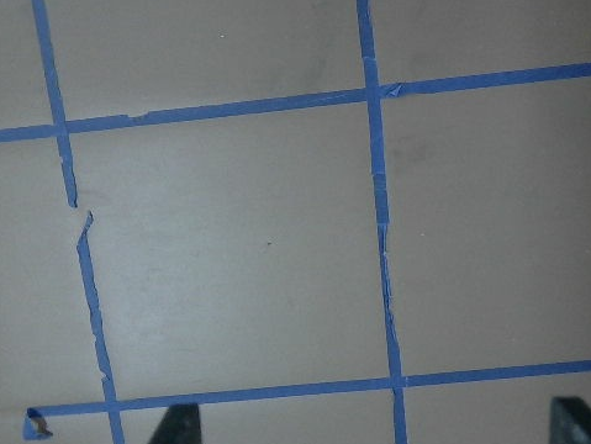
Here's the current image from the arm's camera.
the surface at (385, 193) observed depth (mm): 452
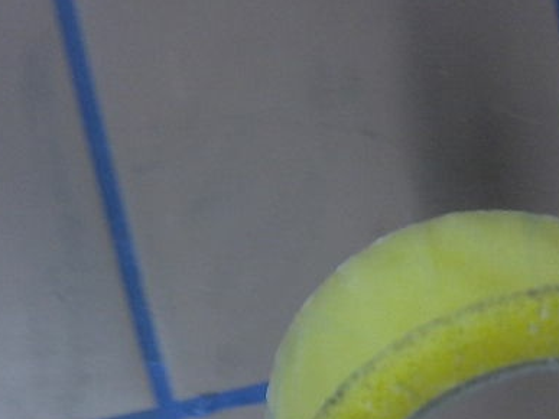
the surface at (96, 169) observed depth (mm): 326
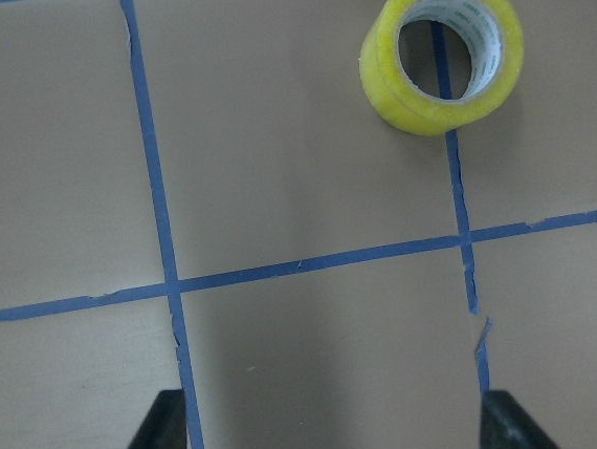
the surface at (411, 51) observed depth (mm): 348
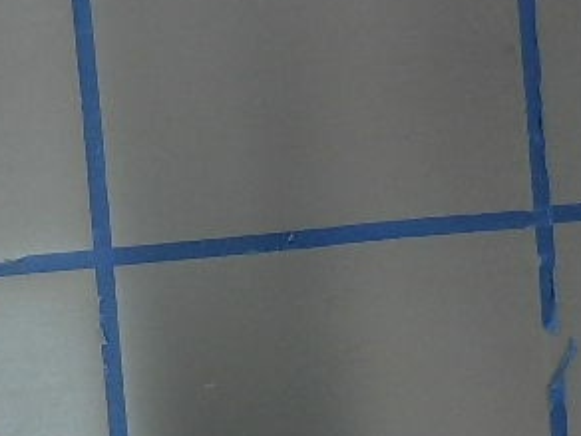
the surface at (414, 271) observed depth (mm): 517
